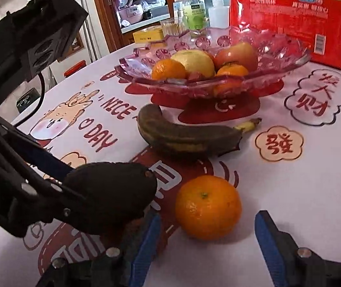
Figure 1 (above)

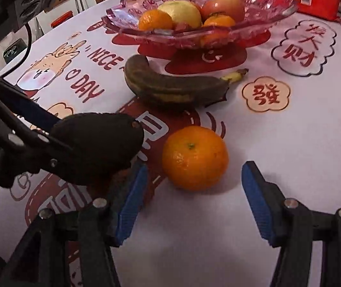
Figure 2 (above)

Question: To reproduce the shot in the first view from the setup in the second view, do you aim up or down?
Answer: Up

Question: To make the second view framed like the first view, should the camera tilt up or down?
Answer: Up

